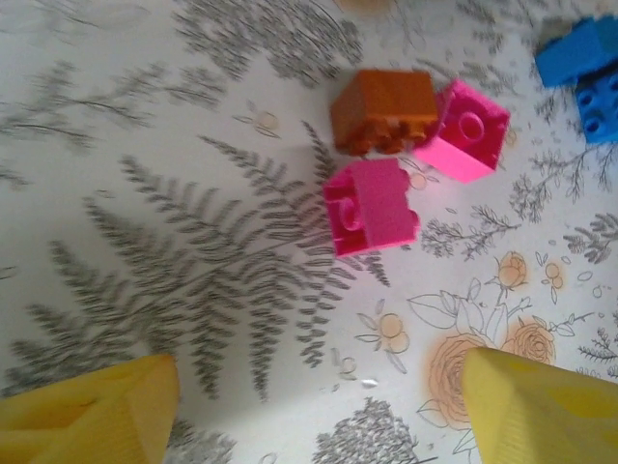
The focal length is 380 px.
Relative to the camera, is point x=541, y=420 nearer than the orange-brown brick @ x=385, y=109?
yep
How much distance lies between the orange-brown brick @ x=385, y=109 and point x=591, y=199, point to point (centimeters)? A rough figure will do. Just the number.
15
How far back from the lens is point x=294, y=407 (centimeters)? A rough figure will do. Just the number.
14
I'd like the distance from the camera to point x=147, y=279. Report lengths in centimeters. A rough figure will do. Just the number.
13
